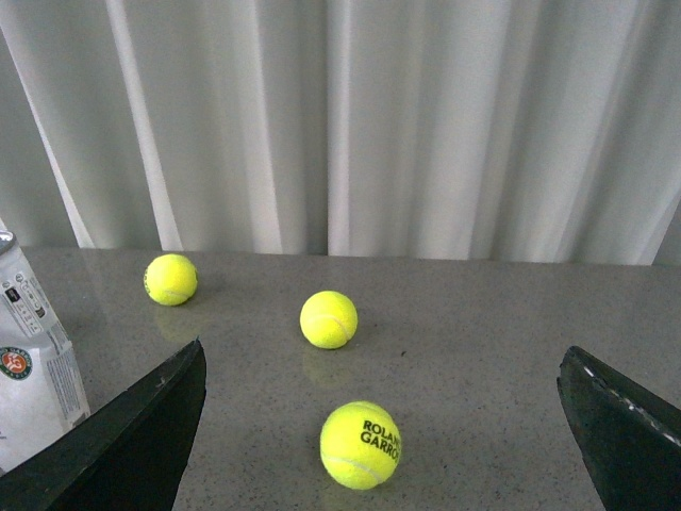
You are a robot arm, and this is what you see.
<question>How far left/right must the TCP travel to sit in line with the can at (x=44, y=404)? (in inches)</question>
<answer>9.1 left</answer>
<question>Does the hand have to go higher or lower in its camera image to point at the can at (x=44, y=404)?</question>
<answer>down</answer>
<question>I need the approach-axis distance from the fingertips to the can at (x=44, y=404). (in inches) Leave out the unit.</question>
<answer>5.5</answer>
